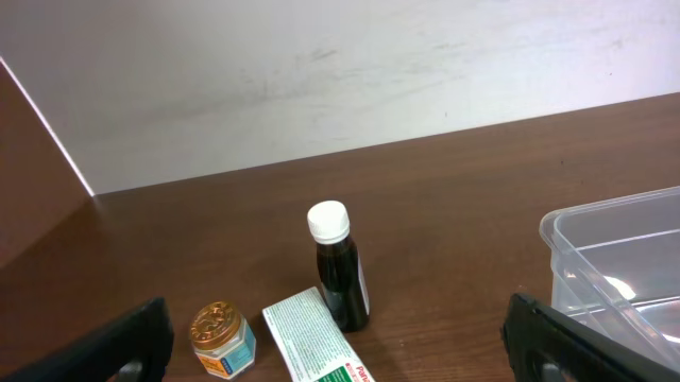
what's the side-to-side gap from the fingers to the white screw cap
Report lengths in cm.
0.8 centimetres left.
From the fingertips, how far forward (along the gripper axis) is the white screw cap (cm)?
14.3 centimetres.
